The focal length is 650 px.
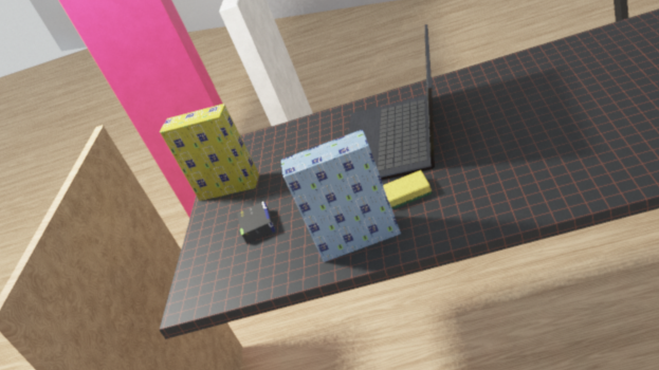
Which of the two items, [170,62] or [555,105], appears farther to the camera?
[170,62]

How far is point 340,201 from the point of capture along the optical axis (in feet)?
3.87

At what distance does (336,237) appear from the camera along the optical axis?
1.22m

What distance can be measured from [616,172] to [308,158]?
1.869ft

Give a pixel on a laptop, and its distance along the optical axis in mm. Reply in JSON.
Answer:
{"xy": [400, 131], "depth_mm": 1510}

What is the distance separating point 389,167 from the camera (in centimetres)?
140.8

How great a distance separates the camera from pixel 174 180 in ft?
9.35

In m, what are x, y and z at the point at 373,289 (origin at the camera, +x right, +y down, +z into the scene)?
(0.160, 0.372, 2.311)

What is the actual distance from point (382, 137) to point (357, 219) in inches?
14.19

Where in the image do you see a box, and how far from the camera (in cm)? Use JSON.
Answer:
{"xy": [341, 196], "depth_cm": 117.4}

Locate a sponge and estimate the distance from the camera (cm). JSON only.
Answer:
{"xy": [407, 189], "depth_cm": 130.4}

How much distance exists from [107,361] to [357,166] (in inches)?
31.17

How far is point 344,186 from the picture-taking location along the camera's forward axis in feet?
3.82

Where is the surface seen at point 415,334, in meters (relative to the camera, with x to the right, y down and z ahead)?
(0.277, 0.484, 2.085)

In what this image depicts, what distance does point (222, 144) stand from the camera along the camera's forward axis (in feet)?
4.86

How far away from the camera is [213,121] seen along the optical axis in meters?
1.45

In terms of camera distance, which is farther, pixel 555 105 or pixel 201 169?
pixel 201 169

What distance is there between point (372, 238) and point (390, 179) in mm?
201

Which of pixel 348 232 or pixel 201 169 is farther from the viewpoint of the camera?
pixel 201 169

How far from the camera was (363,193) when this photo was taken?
3.867 ft
